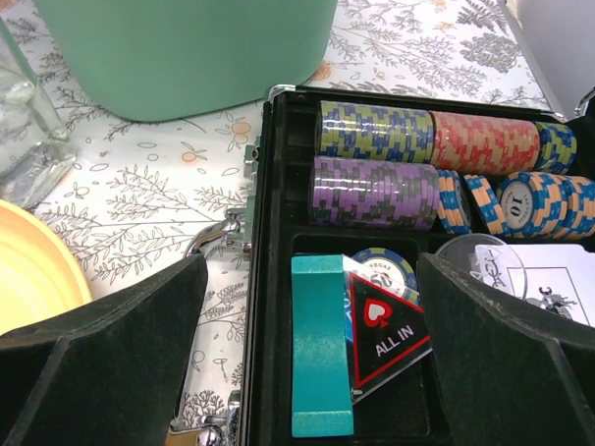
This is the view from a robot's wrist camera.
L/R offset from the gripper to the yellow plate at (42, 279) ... Left by 130 millimetres
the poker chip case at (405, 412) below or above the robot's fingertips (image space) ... Below
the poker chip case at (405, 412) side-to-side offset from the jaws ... Right by 43 millimetres
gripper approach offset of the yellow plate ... 13 millimetres
